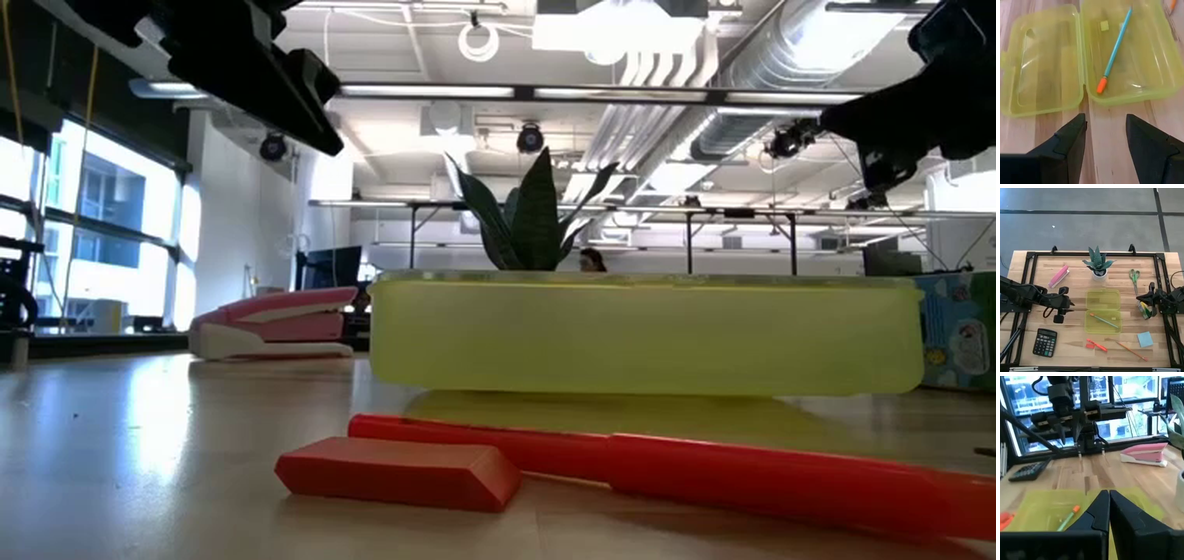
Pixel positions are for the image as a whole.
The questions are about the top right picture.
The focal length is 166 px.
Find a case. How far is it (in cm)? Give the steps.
Pixel: (1092, 51)
Edge pixels: (1000, 64), (1175, 43)
Size in the image = √((1175 − 1000)² + (64 − 43)²) = 176 px
Actual size ≈ 31.6 cm
Distance = focal length × actual size ÷ size in the image = 166 × 31.6 ÷ 176 = 29.8 cm
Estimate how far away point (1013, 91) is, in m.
0.290
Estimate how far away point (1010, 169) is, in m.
0.035
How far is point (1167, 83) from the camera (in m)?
0.268
